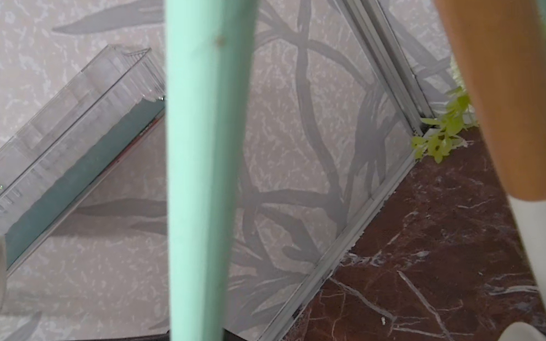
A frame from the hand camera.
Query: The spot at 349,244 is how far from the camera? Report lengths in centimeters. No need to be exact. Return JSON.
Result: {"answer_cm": 56}
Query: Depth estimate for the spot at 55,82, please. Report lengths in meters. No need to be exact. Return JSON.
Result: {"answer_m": 0.38}
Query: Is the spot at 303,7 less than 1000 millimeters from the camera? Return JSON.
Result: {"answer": true}
